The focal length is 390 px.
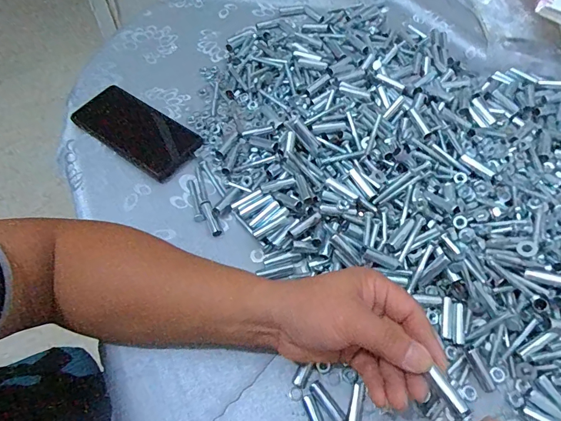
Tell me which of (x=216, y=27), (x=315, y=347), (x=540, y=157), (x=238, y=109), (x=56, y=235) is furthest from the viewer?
(x=216, y=27)

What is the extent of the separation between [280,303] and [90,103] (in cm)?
38.1

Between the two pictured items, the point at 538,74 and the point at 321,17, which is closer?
the point at 538,74

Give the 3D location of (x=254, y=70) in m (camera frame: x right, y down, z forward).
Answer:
(-0.035, -0.189, 0.530)

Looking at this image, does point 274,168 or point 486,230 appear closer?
point 486,230

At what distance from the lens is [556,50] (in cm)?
54.7

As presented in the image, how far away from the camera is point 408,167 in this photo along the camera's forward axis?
42.8 cm

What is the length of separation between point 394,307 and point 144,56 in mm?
492

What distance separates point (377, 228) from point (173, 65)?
37.5 centimetres

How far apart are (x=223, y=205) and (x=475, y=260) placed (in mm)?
260

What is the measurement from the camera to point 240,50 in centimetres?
55.4

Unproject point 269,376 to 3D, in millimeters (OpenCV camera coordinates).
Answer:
(-10, 150, 354)

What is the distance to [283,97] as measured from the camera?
1.665ft

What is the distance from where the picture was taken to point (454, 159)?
0.434 m

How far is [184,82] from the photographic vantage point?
0.538 meters

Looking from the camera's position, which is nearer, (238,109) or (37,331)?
(238,109)

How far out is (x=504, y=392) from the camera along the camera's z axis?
0.347m

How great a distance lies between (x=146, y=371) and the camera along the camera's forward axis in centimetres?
35.7

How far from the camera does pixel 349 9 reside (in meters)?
0.625

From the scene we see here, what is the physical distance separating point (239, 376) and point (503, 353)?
0.241 metres

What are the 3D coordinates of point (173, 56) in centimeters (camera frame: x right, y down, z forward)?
(-15.8, -22.7, 57.6)

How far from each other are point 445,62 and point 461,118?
0.138 metres

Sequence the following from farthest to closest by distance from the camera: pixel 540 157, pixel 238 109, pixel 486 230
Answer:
pixel 238 109, pixel 540 157, pixel 486 230
